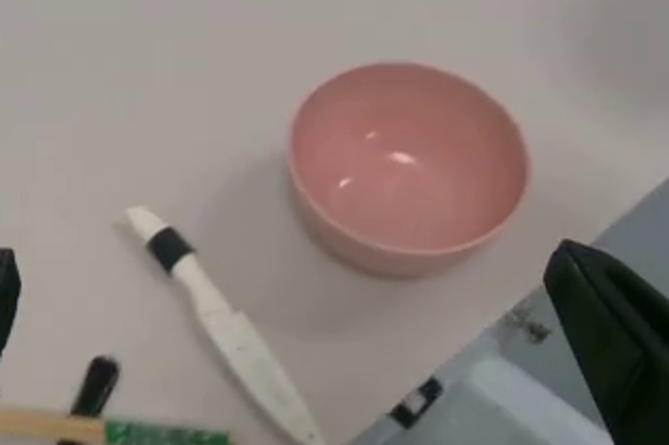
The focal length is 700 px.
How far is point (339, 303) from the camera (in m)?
0.461
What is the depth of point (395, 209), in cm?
49.4
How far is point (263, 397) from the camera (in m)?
0.422
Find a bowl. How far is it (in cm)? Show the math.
Position in the image: (405, 162)
Edges: (346, 70), (464, 248)
Span in pixels = √((464 - 346)² + (248 - 70)²) = 214 px
True span ≈ 14.2 cm
Distance from the camera = focal length · true span / span in pixels = 700 · 14.2 / 214 = 46.4 cm
